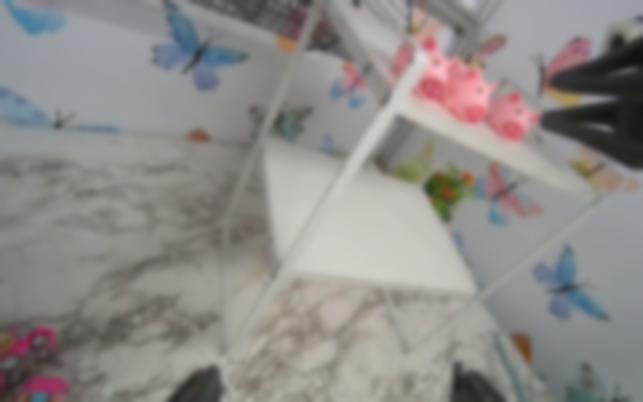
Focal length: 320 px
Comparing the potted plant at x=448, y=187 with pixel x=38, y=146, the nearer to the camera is pixel x=38, y=146.
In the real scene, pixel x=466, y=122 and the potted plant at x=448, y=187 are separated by 41.7 cm, point to point.
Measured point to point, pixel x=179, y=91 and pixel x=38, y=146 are 19.5 cm apart.
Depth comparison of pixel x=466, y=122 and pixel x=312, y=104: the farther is pixel x=312, y=104.
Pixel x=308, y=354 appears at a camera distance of 43.2 cm.
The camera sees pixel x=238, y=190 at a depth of 47.8 cm.
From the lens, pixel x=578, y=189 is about 30.4 cm away.
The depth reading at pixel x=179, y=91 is 52.8 cm.
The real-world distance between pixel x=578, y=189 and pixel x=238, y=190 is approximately 40.9 cm.
